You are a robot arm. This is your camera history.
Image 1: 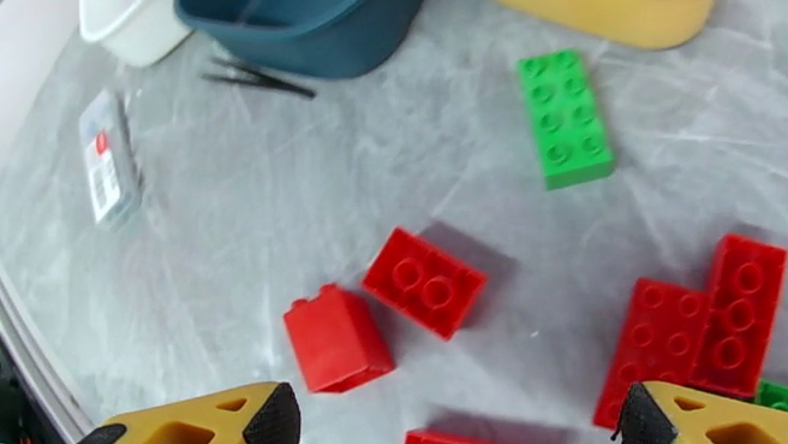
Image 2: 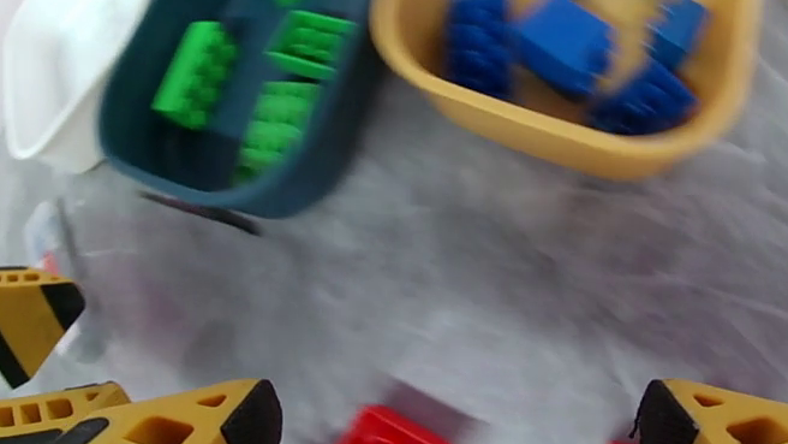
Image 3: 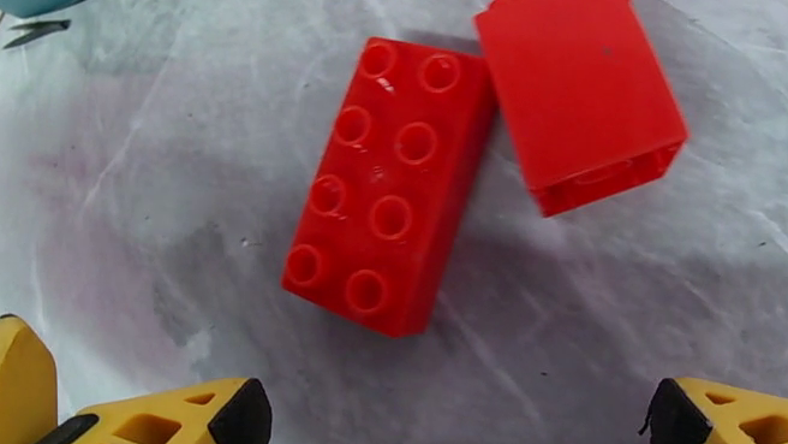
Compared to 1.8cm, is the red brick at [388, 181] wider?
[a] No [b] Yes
[b] Yes
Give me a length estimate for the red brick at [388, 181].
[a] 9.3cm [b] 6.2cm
[b] 6.2cm
